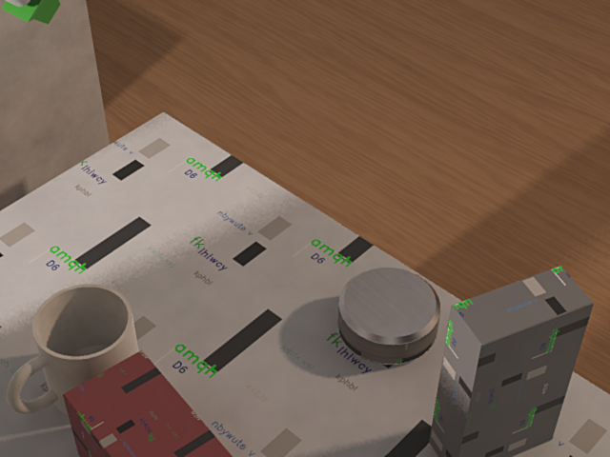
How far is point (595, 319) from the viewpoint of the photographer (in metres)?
1.98

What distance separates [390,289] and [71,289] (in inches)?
10.32

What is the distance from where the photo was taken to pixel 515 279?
2049 millimetres

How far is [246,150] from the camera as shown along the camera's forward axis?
232.3cm

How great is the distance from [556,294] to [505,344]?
52mm

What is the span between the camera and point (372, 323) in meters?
0.84

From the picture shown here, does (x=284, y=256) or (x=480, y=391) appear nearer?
(x=480, y=391)

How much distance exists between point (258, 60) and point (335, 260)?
5.554ft

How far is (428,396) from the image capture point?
835 millimetres

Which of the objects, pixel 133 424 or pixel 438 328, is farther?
pixel 438 328

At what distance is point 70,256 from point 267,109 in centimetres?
152.4

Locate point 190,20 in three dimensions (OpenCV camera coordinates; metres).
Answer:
(-0.299, -0.543, 2.693)

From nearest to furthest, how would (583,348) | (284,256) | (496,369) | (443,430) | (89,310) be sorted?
(496,369) → (443,430) → (89,310) → (284,256) → (583,348)

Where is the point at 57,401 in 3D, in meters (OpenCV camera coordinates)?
(-0.195, 0.136, 0.815)

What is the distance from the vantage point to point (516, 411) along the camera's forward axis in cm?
74.8

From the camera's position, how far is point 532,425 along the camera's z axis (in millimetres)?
774

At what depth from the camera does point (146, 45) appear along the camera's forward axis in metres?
2.61

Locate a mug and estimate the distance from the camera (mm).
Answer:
[74,333], 847 mm
